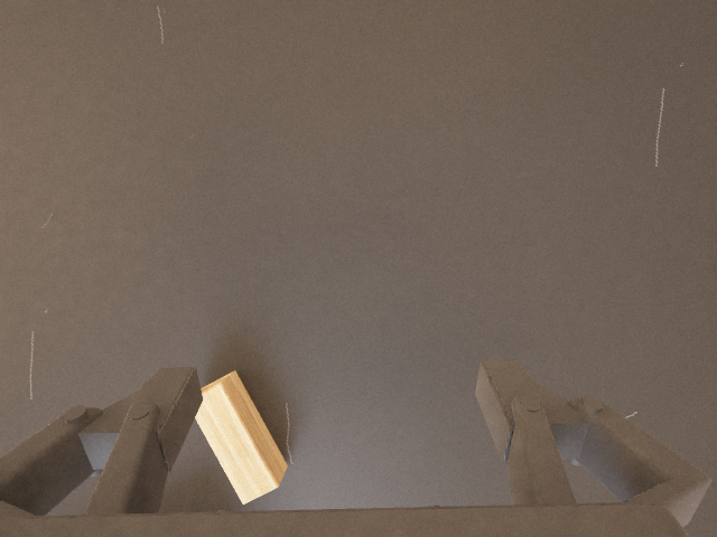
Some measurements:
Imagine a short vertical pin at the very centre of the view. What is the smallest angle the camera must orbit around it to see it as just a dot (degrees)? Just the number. 4
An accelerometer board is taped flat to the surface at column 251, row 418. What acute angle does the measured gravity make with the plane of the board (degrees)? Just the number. 0
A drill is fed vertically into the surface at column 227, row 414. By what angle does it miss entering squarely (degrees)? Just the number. 1
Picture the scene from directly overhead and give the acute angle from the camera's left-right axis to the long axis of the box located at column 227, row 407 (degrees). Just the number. 61
